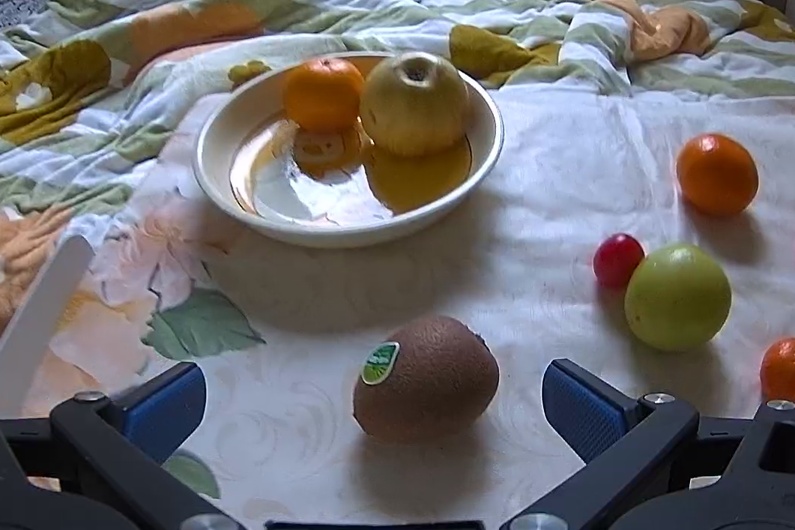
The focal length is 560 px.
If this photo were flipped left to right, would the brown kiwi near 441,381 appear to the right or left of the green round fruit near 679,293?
Right
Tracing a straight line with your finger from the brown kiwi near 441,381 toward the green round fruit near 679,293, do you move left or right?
Right
